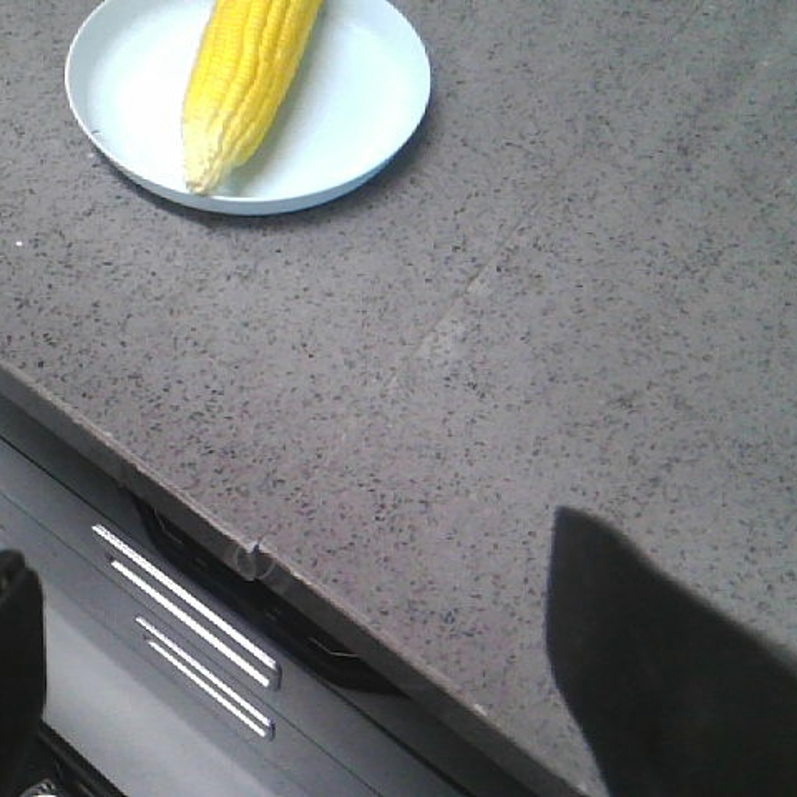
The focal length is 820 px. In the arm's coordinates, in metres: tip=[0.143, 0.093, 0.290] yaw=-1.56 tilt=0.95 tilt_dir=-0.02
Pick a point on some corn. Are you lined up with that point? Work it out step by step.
Corn: at (243, 75)
Where the gripper would land, going straight down: (289, 787)
Offset right in the picture ≈ -0.018 m
Offset up in the picture ≈ 0.287 m
Picture right, in the arm's axes = (cos(yaw), sin(yaw)) = (cos(-1.56), sin(-1.56)) = (0.011, -1.000)
Picture up, in the arm's axes = (-sin(yaw), cos(yaw)) = (1.000, 0.011)
Move = offset right × picture right + offset up × picture up = -0.018 × (0.011, -1.000) + 0.287 × (1.000, 0.011) = (0.287, 0.021) m
Goal = tip + move = (0.143, 0.093) + (0.287, 0.021) = (0.430, 0.114) m
Distance to move = √(0.287² + 0.021²) = 0.288 m
Lined up (within 0.02 m)? 0.288 ≥ 0.02, so no
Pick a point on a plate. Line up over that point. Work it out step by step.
Plate: at (366, 100)
Where the gripper would land, going straight down: (289, 787)
Offset right in the picture ≈ 0.044 m
Offset up in the picture ≈ 0.324 m
Picture right, in the arm's axes = (cos(yaw), sin(yaw)) = (cos(-1.56), sin(-1.56)) = (0.011, -1.000)
Picture up, in the arm's axes = (-sin(yaw), cos(yaw)) = (1.000, 0.011)
Move = offset right × picture right + offset up × picture up = 0.044 × (0.011, -1.000) + 0.324 × (1.000, 0.011) = (0.324, -0.040) m
Goal = tip + move = (0.143, 0.093) + (0.324, -0.040) = (0.467, 0.053) m
Distance to move = √(0.324² + (-0.040)²) = 0.326 m
Already lined up (within 0.02 m)? 0.326 ≥ 0.02, so no
